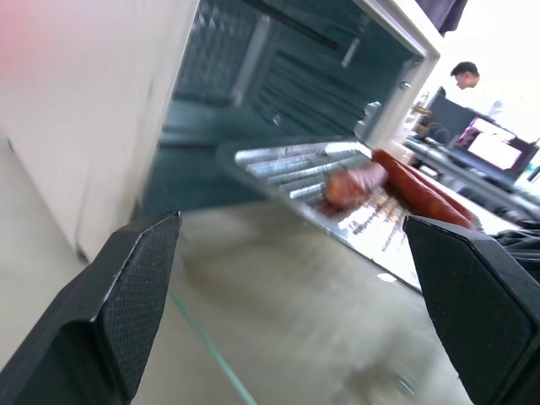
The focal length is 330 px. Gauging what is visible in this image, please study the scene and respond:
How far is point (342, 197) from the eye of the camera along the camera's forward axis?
235 millimetres

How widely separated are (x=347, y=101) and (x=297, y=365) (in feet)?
0.905

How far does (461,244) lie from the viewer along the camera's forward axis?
0.253ft

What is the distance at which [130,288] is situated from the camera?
0.067 metres

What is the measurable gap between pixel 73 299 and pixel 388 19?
1.018 feet

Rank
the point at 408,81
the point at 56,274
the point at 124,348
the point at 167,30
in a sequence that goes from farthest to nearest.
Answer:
1. the point at 408,81
2. the point at 56,274
3. the point at 167,30
4. the point at 124,348

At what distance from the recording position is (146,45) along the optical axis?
0.401 feet

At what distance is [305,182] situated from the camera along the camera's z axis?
24.3cm

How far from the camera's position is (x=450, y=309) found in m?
0.079

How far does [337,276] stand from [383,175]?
0.106 metres

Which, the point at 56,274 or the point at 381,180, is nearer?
the point at 56,274

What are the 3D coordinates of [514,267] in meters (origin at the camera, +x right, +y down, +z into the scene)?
(0.051, 0.013, 0.069)

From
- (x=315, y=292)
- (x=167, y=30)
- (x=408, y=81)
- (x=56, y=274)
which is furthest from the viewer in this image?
(x=408, y=81)

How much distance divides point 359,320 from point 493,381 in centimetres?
18.9

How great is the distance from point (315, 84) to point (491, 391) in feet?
1.102

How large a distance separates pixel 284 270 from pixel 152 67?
0.178 meters

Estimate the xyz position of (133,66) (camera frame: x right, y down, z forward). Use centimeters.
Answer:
(-5.3, -5.3, 12.8)

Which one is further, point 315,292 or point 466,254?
point 315,292

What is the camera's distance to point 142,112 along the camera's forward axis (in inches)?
5.16

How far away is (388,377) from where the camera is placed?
214mm

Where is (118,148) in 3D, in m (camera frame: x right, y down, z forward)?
(-0.065, -0.024, 0.143)

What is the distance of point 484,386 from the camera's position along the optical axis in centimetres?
6.7

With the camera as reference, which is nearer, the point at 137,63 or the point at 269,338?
the point at 137,63
